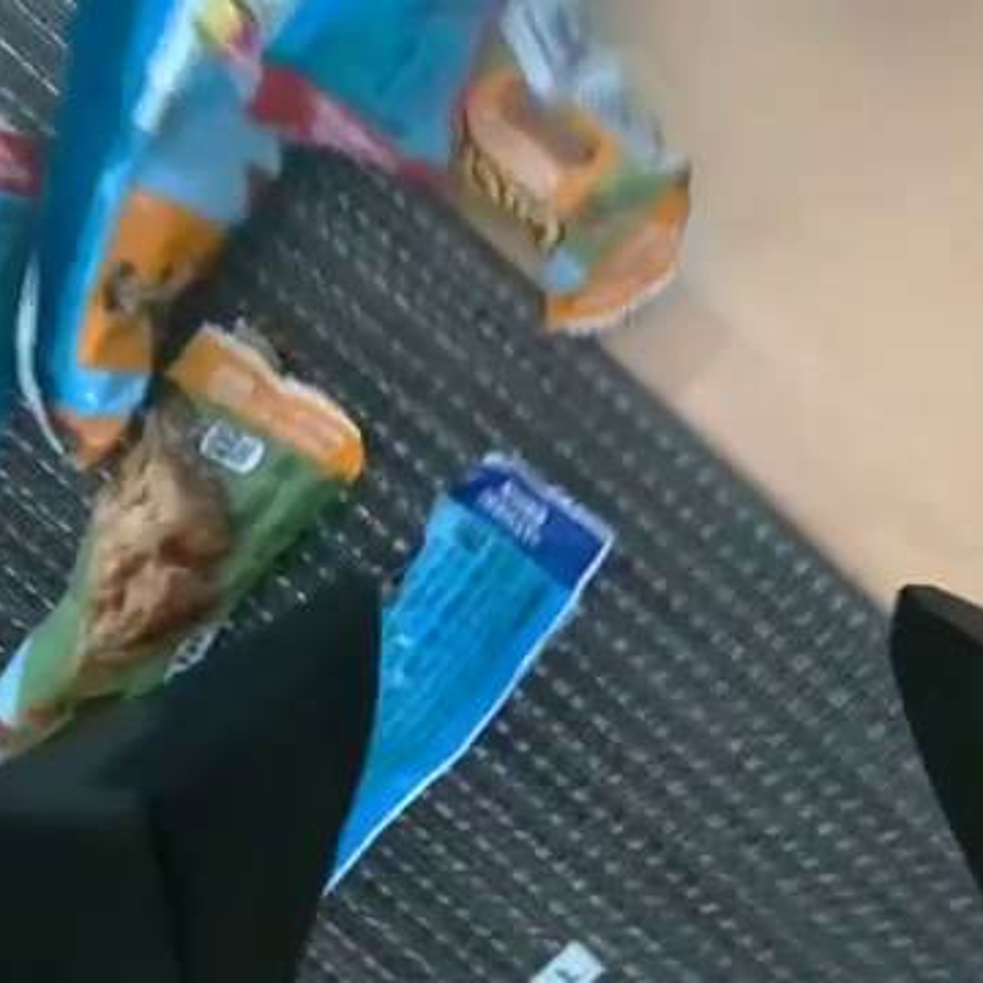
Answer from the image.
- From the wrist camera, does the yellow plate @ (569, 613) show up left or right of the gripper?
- The camera can't see the yellow plate from here.
- Point to a blue-wrapped bar, then give the depth in millimetres.
- (454, 634), 155 mm
